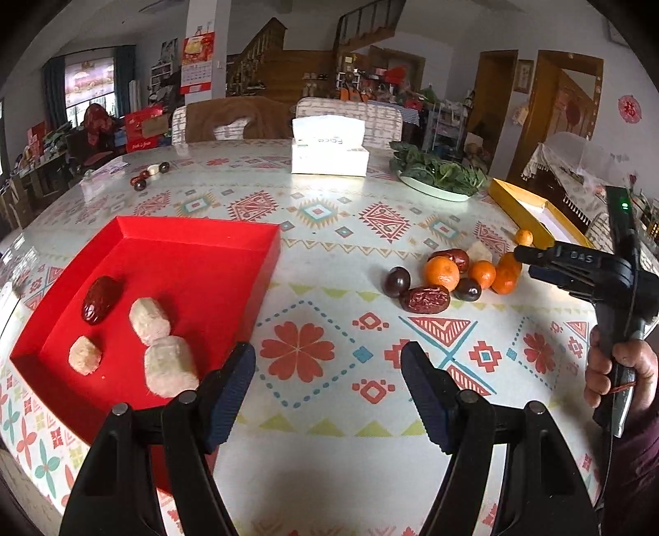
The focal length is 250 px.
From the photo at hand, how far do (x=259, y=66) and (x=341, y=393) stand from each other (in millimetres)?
4471

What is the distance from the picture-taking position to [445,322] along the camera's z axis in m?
0.21

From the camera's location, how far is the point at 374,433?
14.0 centimetres

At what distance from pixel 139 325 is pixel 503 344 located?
1.030 feet

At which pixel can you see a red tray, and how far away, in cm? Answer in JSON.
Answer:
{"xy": [247, 238], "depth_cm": 24.7}

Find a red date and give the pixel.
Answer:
[101, 298]

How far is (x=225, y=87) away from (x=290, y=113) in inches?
84.01

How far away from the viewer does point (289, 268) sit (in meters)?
0.25

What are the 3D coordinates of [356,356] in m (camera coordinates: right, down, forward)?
(0.021, 0.059, 0.183)

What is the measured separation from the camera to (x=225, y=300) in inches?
8.05

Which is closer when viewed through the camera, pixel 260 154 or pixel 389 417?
pixel 389 417

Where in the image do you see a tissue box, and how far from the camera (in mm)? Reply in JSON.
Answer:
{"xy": [328, 154], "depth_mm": 409}

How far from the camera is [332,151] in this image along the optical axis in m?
0.41

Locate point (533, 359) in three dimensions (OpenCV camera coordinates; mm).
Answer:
(206, 82, 182)

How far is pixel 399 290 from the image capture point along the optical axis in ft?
0.72

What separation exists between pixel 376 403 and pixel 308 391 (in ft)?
0.15

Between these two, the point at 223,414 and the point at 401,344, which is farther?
the point at 401,344

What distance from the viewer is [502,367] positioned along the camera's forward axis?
178mm

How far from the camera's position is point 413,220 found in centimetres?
34.7

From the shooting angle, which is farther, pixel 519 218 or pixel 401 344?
pixel 519 218
